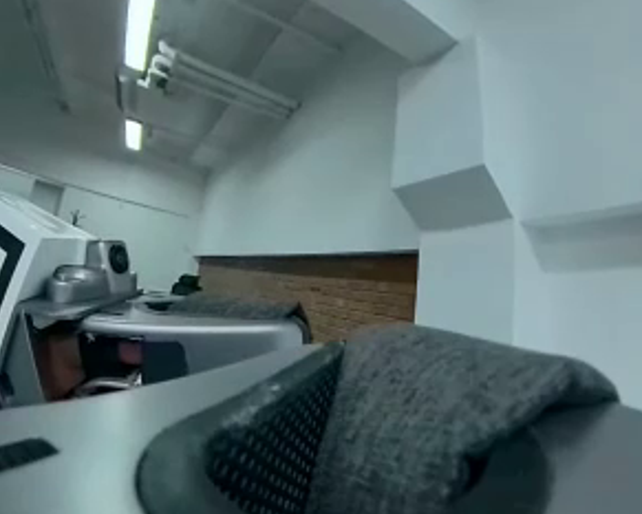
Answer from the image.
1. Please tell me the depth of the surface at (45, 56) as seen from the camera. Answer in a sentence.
From the viewpoint of this photo, the surface at (45, 56) is 12.0 feet away.
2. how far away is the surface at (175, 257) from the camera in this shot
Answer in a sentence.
The z-distance from the camera to the surface at (175, 257) is 23.0 feet.
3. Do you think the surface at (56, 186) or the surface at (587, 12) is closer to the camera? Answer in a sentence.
In the comparison between the surface at (56, 186) and the surface at (587, 12), the closer to the camera is the surface at (587, 12).
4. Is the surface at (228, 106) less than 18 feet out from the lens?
yes
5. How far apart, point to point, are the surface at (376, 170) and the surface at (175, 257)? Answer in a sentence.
The Euclidean distance from the surface at (376, 170) to the surface at (175, 257) measures 20.3 feet.
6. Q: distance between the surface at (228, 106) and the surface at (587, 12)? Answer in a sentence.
As the crow flies, the surface at (228, 106) to the surface at (587, 12) is 13.4 feet.
